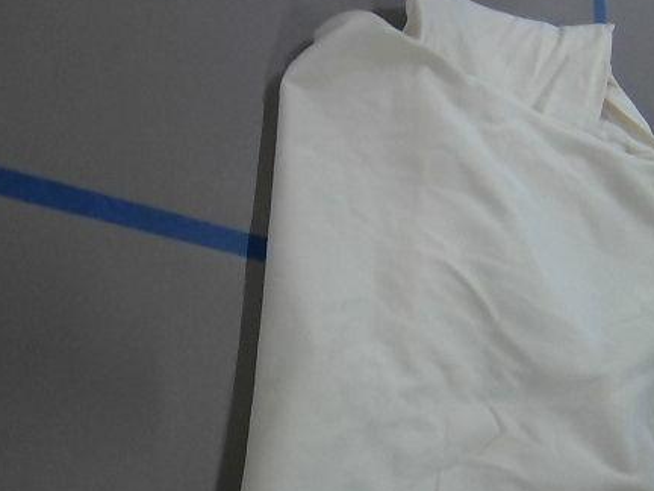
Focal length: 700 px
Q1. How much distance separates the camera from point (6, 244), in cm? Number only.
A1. 22.3

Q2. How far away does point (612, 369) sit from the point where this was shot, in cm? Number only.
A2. 31.1

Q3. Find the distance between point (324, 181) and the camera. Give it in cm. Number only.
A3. 28.0

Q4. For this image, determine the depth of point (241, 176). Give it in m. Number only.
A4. 0.271

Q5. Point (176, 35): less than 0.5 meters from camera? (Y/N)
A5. Y

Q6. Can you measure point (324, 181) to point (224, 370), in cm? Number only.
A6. 8.5

